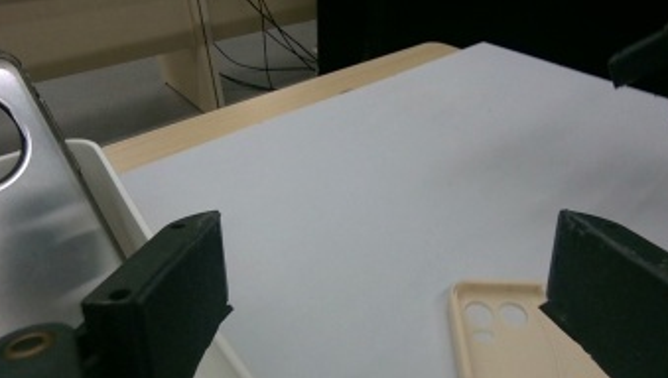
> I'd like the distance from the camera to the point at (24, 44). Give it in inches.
approximately 53.8in
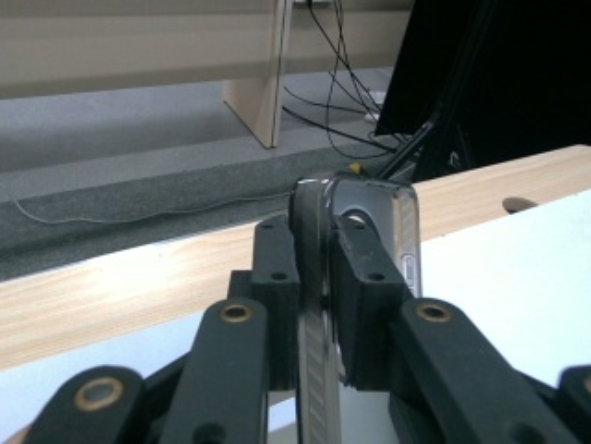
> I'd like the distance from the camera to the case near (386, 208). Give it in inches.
approximately 4.9in
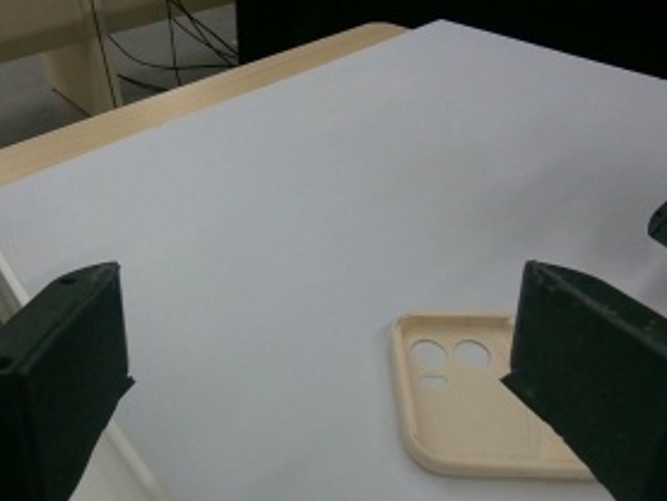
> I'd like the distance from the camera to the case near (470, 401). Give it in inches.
approximately 9.6in
